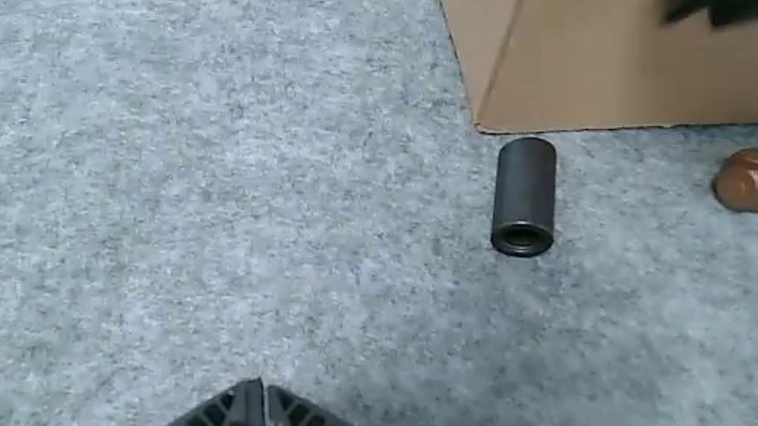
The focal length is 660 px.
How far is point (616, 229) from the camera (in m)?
0.213
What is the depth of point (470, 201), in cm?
21.8
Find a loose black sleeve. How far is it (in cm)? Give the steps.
Position in the image: (524, 195)
Edges: (521, 256), (526, 138)
Size in the image = √((526 − 521)² + (256 − 138)²) = 118 px
True size ≈ 3.8 cm
Distance = focal length × true size / size in the image = 660 × 3.8 / 118 = 21.3 cm
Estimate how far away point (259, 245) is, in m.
0.208
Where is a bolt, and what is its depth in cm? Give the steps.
Position in the image: (747, 177)
Edges: (744, 150), (744, 211)
Size in the image = 211 − 150 = 61 px
True size ≈ 1.9 cm
Distance = focal length × true size / size in the image = 660 × 1.9 / 61 = 20.6 cm
